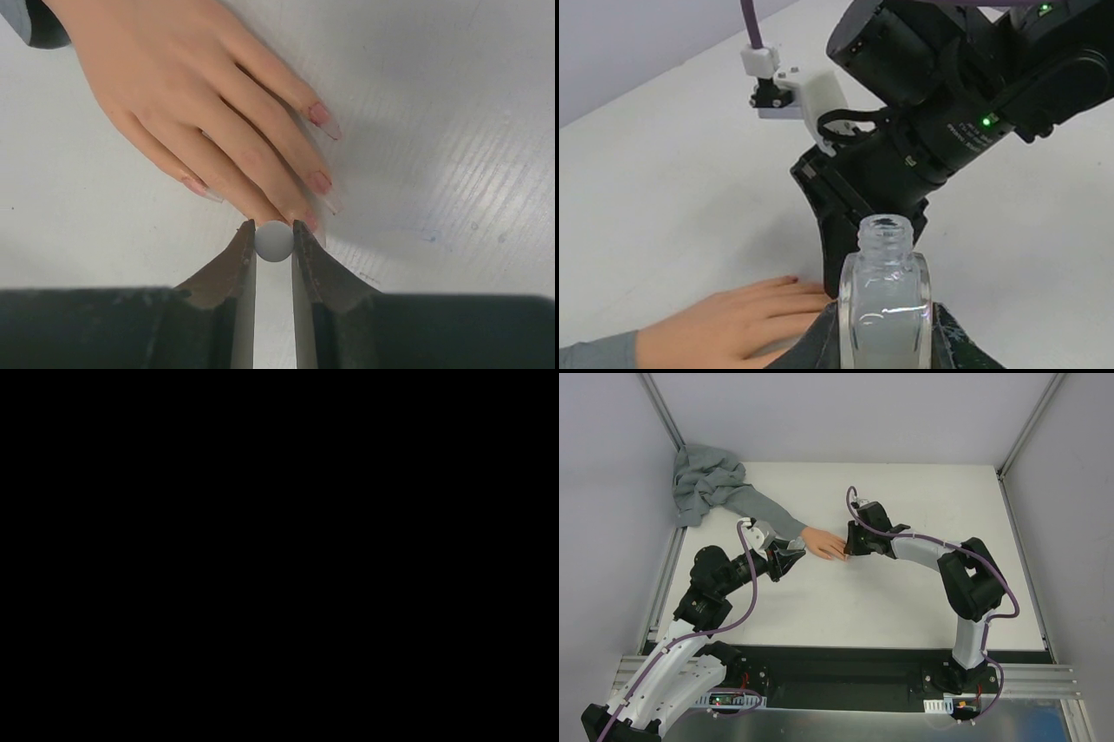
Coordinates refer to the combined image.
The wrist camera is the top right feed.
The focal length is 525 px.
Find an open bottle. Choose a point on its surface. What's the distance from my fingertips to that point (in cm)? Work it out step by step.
Where the fingertips would meet: at (888, 314), depth ≈ 14.9 cm
Open bottle: at (887, 327), depth ≈ 13.1 cm
Ahead = object depth − fingertip depth = 13.1 − 14.9 = -1.8 cm
Right of the fingertips ≈ 0.0 cm
Down from the fingertips ≈ 0.1 cm
Distance = √(ahead² + right² + down²) = √((-1.8)² + 0.0² + 0.1²) = 1.8 cm
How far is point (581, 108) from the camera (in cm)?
63.1
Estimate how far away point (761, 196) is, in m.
0.550
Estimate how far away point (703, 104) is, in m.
0.645
